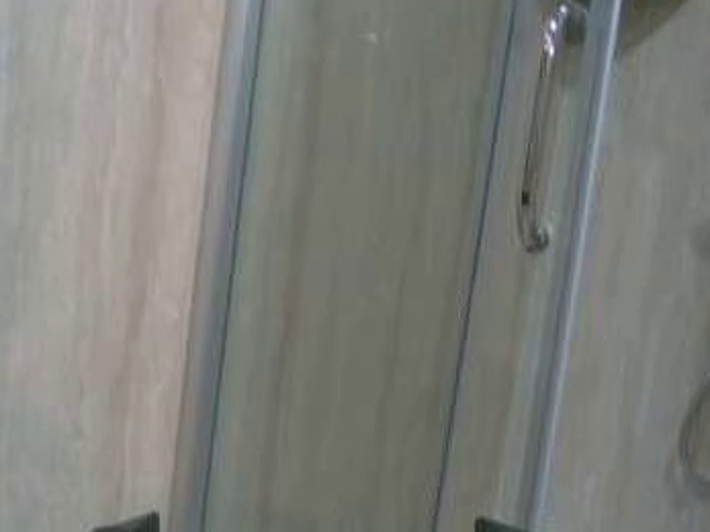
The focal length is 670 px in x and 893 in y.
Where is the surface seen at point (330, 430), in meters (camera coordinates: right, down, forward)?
(-0.028, 0.133, 0.707)

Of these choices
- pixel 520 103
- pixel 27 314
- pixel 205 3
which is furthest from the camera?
pixel 205 3

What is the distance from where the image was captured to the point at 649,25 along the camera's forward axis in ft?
4.486

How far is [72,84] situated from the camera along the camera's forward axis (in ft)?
2.295

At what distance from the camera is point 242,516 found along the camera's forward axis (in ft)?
2.602

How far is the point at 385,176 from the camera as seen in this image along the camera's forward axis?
0.683m

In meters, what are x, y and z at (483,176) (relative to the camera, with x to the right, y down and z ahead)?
(0.112, -0.058, 0.607)

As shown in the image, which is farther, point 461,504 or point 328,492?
point 328,492

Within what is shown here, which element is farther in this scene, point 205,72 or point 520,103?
point 205,72

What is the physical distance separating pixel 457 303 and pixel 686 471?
84.7 centimetres

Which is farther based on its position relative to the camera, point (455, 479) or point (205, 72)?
point (205, 72)

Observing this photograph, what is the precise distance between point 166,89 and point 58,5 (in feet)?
0.468

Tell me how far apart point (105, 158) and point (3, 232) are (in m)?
0.129

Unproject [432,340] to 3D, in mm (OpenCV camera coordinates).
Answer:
(71, 53, 631)

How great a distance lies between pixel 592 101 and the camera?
1.888 ft

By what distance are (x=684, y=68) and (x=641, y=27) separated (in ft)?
0.344

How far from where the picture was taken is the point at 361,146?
2.319 ft

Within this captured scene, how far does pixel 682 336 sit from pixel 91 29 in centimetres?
108.9

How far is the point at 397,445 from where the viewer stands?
64.9 cm

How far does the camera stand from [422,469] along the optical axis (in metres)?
0.627

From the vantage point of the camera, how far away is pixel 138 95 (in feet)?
2.481

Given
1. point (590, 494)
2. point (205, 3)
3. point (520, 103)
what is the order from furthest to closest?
point (590, 494) > point (205, 3) > point (520, 103)

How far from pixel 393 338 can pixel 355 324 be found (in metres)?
0.053
